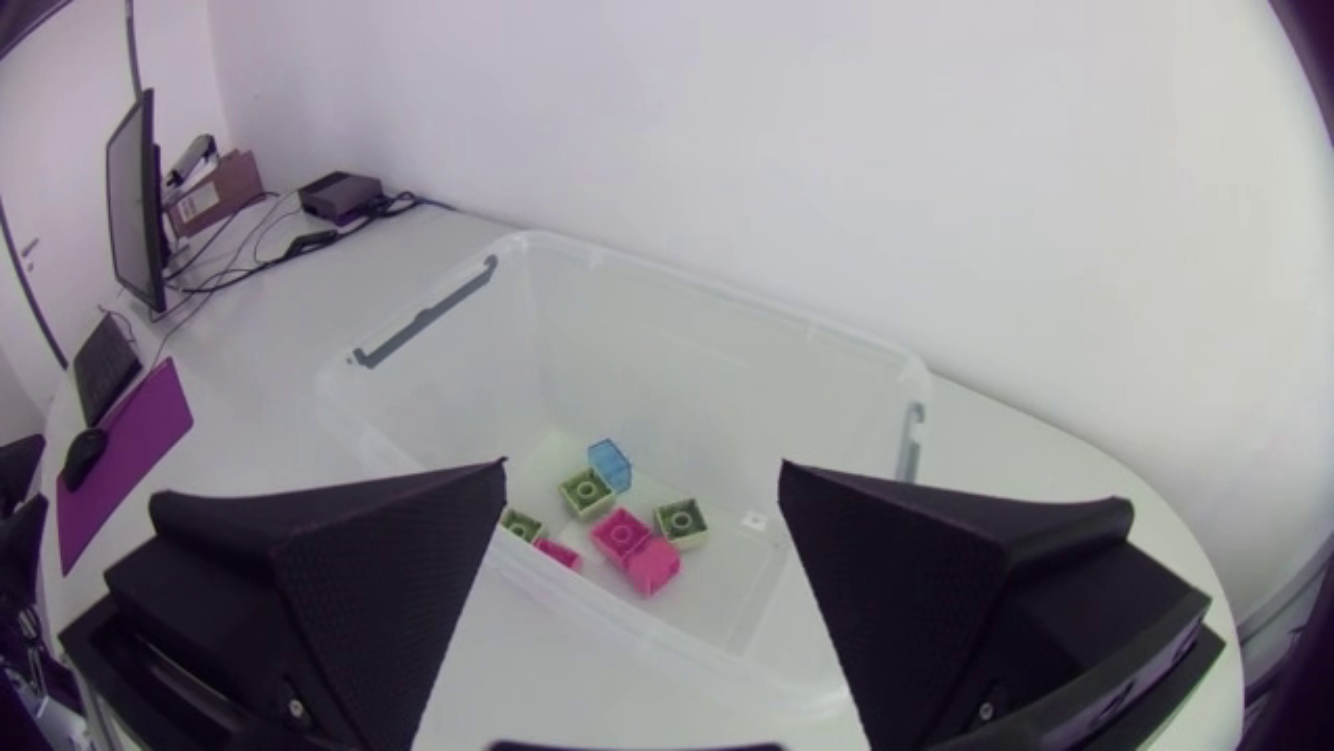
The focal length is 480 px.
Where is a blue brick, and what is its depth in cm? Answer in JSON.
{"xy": [607, 457], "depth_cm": 34.9}
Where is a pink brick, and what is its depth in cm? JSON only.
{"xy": [632, 545], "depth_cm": 30.9}
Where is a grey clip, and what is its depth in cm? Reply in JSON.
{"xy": [426, 313], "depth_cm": 26.6}
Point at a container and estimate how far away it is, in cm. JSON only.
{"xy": [688, 313], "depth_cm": 28.7}
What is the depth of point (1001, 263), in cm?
37.4
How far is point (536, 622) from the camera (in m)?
0.280
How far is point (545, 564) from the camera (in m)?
0.143
